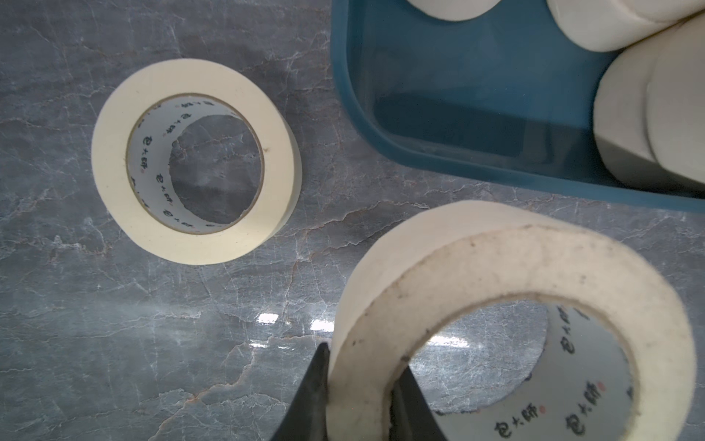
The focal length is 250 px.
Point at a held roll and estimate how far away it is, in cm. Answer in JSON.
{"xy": [495, 264], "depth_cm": 6.6}
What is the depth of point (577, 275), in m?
0.07
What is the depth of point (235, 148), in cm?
18.3
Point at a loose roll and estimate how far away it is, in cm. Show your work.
Location: (111, 152)
Edges: (114, 218), (274, 104)
Apparent size = √((274 - 114)² + (218 - 104)²) = 196 px
Actual size ≈ 11.6 cm
Distance = focal length · actual size / apparent size = 250 · 11.6 / 196 = 14.8 cm
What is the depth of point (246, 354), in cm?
19.9
